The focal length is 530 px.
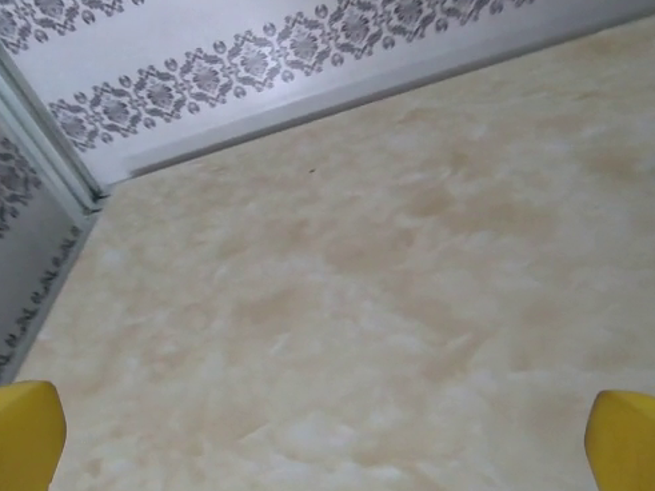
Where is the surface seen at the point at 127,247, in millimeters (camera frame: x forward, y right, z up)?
(509, -195, -2)

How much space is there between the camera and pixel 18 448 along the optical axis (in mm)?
83

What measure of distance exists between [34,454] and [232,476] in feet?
0.734

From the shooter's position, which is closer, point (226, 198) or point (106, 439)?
point (106, 439)

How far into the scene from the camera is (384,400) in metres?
0.296

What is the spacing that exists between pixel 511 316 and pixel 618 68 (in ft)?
0.973

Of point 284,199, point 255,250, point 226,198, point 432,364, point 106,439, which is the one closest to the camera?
point 432,364

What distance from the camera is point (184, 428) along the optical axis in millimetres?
325

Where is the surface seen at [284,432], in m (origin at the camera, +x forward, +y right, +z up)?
(0.301, -0.024, -0.106)

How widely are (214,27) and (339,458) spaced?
18.11 inches

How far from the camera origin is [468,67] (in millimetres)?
581

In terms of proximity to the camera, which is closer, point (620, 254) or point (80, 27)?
point (620, 254)

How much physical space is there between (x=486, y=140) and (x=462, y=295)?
0.570 ft

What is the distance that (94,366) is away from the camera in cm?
39.5

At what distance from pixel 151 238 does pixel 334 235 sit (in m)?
0.197

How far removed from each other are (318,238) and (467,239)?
119mm

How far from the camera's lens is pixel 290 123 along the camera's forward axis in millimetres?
625

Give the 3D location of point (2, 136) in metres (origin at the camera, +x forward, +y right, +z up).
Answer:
(0.571, -0.363, 0.121)

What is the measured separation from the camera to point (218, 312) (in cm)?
39.6

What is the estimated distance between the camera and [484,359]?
29.5 centimetres

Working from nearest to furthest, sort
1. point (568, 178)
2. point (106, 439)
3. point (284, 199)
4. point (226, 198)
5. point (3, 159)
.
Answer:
point (106, 439) → point (568, 178) → point (284, 199) → point (226, 198) → point (3, 159)

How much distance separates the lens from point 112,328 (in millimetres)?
421
